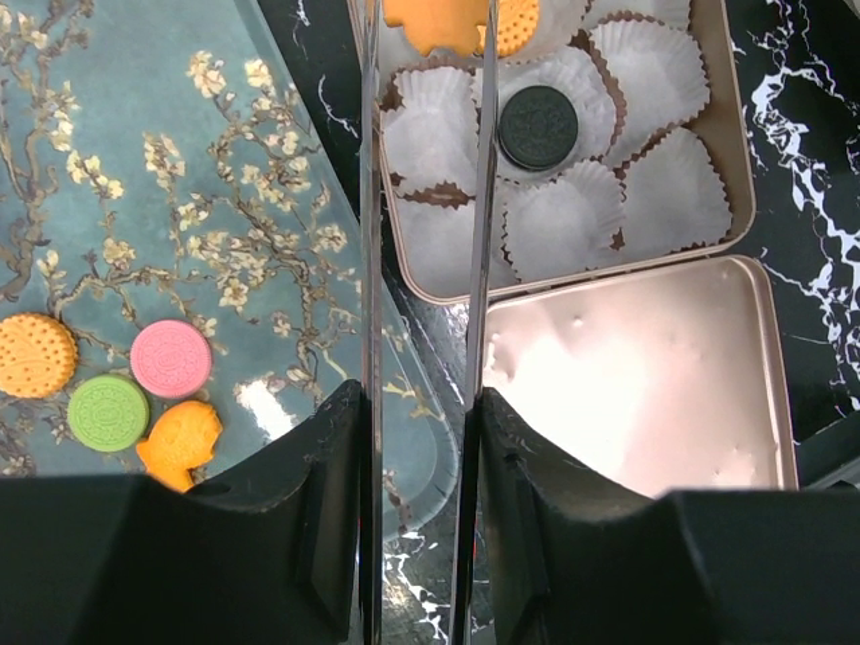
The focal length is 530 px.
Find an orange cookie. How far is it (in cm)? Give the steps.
Pixel: (36, 348)
Edge pixels: (38, 315), (38, 397)
Apparent size = 397 − 315 = 82 px
Physical size ≈ 4.6 cm
Depth = focal length × physical size / apparent size = 530 × 4.6 / 82 = 29.7 cm
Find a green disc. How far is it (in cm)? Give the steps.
Pixel: (109, 409)
Edge pixels: (67, 413), (148, 413)
Apparent size = 148 − 67 = 81 px
Physical size ≈ 4.5 cm
Depth = focal length × physical size / apparent size = 530 × 4.5 / 81 = 29.4 cm
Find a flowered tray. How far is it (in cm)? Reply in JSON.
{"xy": [171, 191], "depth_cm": 29.7}
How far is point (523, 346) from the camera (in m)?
0.319
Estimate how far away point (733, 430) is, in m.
0.330
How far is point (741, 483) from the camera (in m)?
0.332
